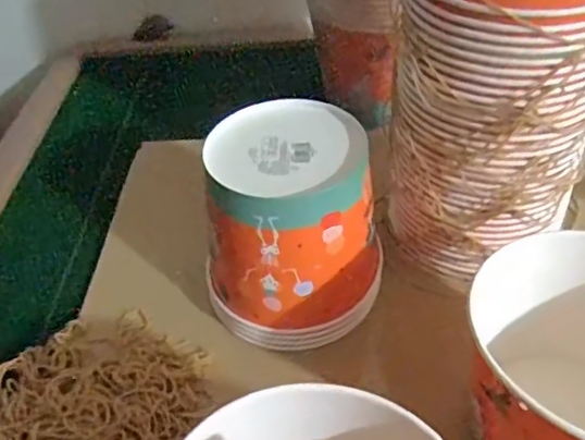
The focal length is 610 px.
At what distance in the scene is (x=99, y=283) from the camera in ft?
1.927

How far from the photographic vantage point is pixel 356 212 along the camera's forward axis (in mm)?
473

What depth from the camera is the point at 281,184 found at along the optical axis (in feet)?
1.483

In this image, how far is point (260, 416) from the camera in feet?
1.174

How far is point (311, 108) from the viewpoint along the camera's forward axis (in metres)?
0.523

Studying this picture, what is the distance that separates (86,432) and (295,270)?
0.189 meters

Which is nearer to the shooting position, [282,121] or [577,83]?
[577,83]

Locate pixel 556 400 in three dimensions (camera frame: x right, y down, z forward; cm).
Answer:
(21.0, 14.3, 48.4)

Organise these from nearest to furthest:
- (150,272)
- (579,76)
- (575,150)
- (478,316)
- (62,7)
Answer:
(478,316), (579,76), (575,150), (150,272), (62,7)

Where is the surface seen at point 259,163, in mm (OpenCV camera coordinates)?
(-26, -44, 473)

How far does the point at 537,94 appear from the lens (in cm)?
43.4

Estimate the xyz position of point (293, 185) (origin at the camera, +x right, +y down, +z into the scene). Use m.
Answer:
(0.000, -0.025, 0.451)

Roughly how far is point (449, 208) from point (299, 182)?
5.69 inches

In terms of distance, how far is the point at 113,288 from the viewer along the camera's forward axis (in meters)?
0.586

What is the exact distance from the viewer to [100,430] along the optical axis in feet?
1.407

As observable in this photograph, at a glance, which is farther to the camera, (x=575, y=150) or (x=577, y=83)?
(x=575, y=150)

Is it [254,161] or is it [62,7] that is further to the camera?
[62,7]

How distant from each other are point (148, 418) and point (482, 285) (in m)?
0.257

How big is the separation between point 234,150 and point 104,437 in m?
0.231

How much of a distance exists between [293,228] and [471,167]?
0.154 metres

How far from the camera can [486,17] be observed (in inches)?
16.02

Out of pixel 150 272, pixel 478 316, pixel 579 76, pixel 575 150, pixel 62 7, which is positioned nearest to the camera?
pixel 478 316

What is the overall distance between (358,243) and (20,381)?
0.971 feet
